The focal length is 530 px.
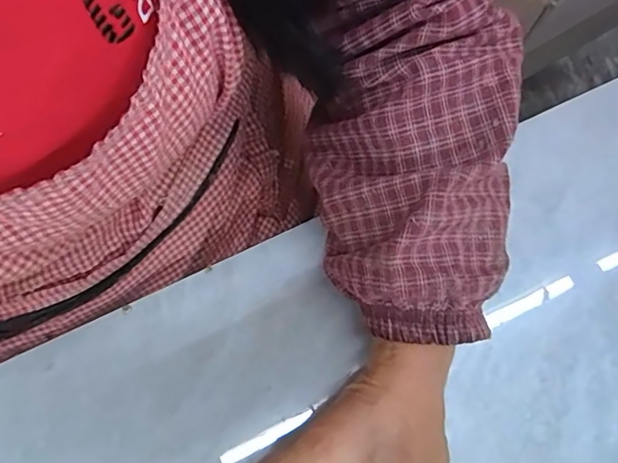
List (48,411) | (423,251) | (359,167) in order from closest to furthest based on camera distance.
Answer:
(423,251), (359,167), (48,411)

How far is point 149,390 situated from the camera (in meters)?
0.317

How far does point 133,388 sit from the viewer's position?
0.318 metres

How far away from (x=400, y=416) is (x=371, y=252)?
0.270ft

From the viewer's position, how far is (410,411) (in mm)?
259

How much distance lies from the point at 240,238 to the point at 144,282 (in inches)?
2.83

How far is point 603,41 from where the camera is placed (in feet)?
3.717

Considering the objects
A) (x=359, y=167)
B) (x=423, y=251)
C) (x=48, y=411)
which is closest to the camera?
(x=423, y=251)

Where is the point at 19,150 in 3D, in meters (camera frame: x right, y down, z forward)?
(-0.090, -0.025, 0.168)

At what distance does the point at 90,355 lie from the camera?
0.325 m

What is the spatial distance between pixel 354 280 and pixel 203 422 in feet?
0.432

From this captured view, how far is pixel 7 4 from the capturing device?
15.0 cm

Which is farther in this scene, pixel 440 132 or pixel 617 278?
pixel 617 278

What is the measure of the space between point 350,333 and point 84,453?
171 millimetres

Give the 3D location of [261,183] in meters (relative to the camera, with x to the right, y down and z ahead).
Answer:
(-0.033, -0.033, 0.378)

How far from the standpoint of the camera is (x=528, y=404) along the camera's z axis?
30.9cm

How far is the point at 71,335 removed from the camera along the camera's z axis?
32.8cm

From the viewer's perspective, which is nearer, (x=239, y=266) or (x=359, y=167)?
(x=359, y=167)

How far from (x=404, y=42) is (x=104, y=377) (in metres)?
0.254

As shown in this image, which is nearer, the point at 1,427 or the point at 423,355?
the point at 423,355

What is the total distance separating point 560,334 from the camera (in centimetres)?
31.8

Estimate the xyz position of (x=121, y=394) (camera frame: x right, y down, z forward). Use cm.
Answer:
(-11.2, 9.8, 31.8)

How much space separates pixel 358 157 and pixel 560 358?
0.172 m
